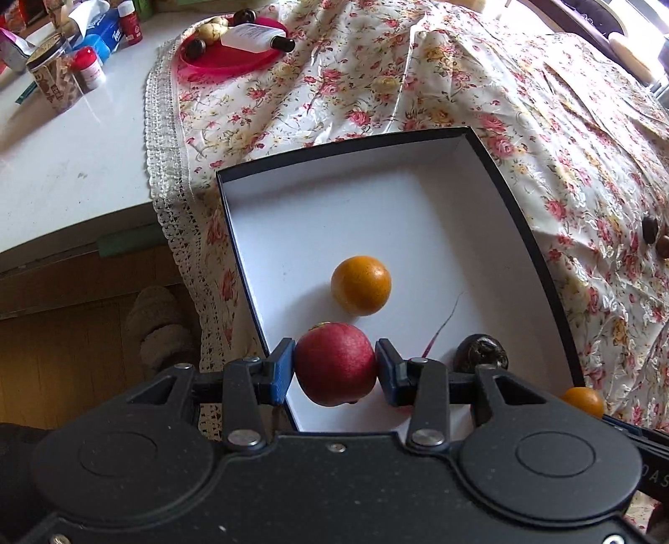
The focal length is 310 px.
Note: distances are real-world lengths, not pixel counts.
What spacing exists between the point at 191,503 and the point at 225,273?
0.251 metres

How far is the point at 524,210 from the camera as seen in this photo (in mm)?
241

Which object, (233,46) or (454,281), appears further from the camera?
(233,46)

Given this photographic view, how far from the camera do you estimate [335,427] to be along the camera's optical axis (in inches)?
7.46

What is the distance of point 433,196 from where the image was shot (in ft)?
0.825

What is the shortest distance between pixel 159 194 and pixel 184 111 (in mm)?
131

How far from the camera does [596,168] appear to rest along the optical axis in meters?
0.270

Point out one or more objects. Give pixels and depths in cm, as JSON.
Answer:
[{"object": "bottle", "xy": [249, 37], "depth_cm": 36.0}, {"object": "red round fruit", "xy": [335, 360], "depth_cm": 11.7}]

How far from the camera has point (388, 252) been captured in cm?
23.1

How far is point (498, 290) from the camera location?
23.3cm

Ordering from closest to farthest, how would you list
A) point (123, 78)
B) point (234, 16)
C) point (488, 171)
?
point (488, 171), point (123, 78), point (234, 16)

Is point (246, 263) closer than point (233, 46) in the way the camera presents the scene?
Yes

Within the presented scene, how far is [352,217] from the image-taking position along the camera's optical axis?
0.235 metres

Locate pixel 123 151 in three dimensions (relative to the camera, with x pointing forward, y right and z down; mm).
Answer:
(317, -282, -160)

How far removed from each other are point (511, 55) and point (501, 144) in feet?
0.728

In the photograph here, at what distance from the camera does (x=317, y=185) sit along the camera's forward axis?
0.236 meters

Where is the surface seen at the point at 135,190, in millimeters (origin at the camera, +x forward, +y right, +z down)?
(305, -240, -98)

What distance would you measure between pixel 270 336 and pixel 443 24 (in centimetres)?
54.3
